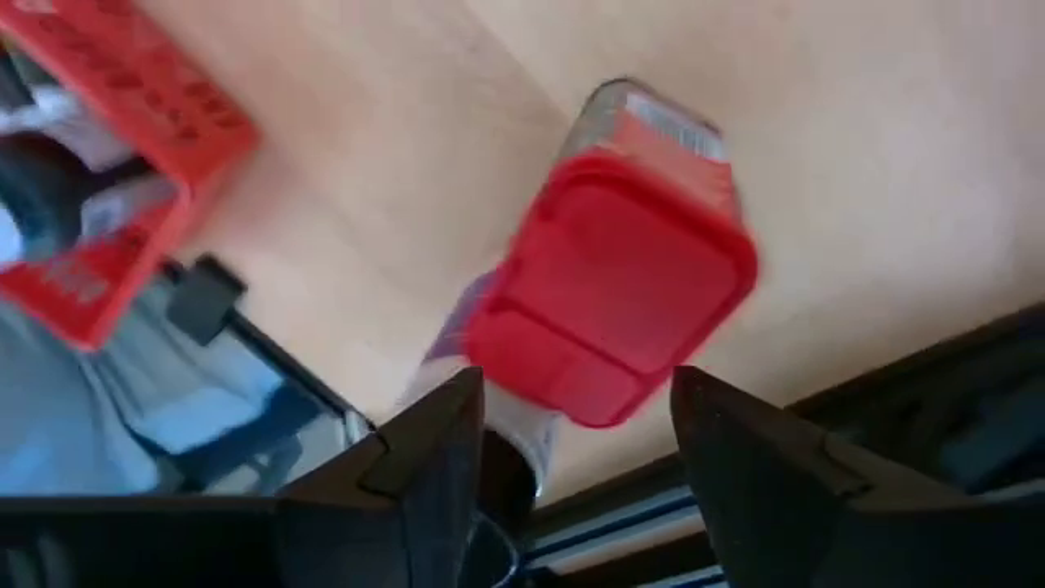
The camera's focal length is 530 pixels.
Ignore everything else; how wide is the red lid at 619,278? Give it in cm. 4.6 cm
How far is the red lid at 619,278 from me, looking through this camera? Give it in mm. 109 mm
